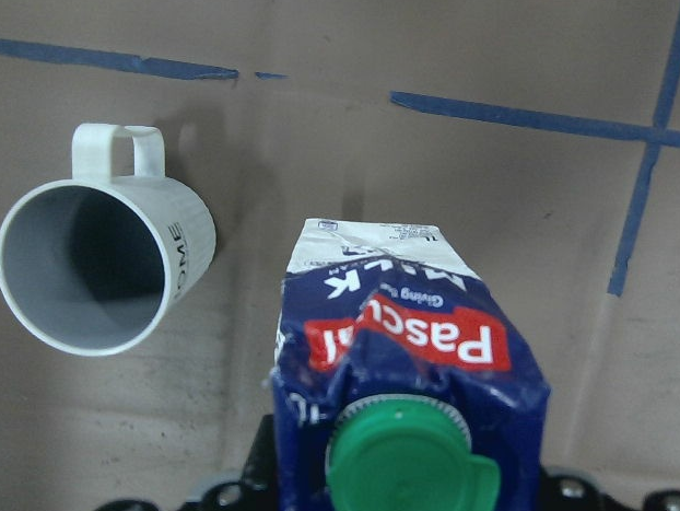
The camera sees the spot at pixel x=523, y=189 at a depth of 31.8 cm.
Out of the spot at pixel x=314, y=460 and the spot at pixel x=283, y=50, closest to the camera is the spot at pixel x=314, y=460.
Relative to the camera, the spot at pixel x=539, y=53 sits at a depth of 30.0 cm.
The spot at pixel x=436, y=43 lies at a distance from the spot at pixel x=276, y=183 of about 12.7 cm.
The spot at pixel x=436, y=43 appears at a camera distance of 29.9 cm.
